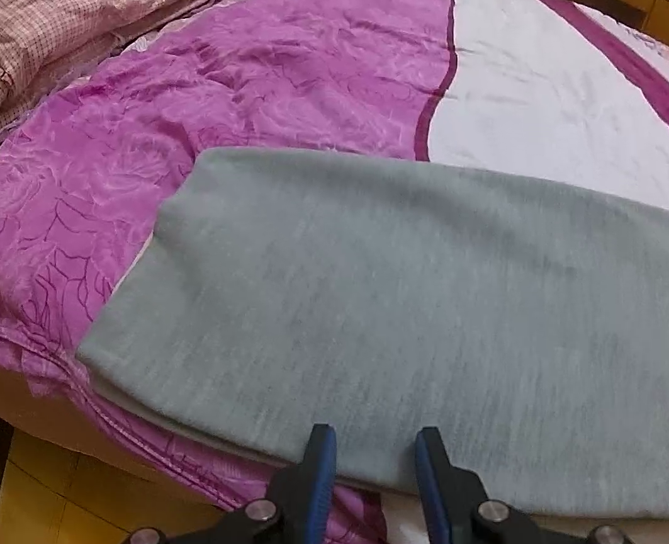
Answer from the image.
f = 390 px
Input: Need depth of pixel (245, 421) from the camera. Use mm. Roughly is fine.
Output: 122
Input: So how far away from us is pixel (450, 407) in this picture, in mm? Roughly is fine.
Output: 124
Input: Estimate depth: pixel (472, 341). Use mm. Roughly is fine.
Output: 140
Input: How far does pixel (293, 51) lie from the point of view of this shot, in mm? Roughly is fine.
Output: 311
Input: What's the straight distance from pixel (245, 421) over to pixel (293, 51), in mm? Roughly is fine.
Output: 315
